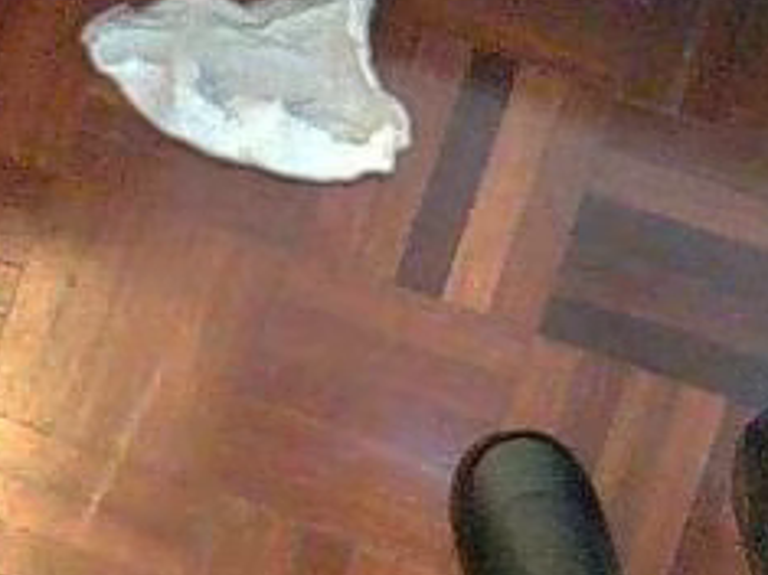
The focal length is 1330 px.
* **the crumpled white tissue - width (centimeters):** 9
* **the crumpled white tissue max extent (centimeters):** 13
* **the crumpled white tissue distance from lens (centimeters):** 67
